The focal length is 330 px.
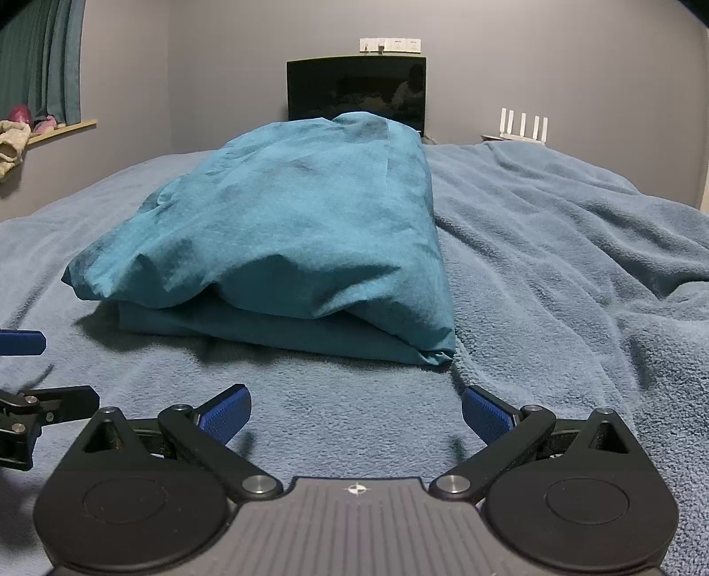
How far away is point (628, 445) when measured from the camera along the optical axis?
2.39 inches

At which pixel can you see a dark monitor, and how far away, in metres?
[357, 91], 1.667 metres

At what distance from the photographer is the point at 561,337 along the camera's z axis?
21.0 cm

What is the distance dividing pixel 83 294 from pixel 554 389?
0.350 metres

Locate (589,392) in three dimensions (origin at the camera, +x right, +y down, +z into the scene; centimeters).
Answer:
(14.6, 5.0, 16.8)

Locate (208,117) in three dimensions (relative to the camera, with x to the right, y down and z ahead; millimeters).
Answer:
(-1153, -1502, 2045)

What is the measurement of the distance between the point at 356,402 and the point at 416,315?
0.209 feet

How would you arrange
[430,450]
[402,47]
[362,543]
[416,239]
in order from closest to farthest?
[362,543], [430,450], [416,239], [402,47]

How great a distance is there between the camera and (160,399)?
0.600 ft

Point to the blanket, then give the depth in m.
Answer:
[576, 266], 0.304 m

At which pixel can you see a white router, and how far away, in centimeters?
(523,126), 171.6 centimeters

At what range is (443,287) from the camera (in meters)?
0.224

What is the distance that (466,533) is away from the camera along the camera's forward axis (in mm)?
48

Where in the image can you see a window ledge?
[79,126]

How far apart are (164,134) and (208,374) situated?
9.592 ft

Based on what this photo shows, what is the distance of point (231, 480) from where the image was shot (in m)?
0.061

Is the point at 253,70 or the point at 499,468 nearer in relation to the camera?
the point at 499,468

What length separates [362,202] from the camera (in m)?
0.247

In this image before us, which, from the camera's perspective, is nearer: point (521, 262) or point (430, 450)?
point (430, 450)

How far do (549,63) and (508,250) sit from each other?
218.6cm

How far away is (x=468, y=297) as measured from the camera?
0.831ft
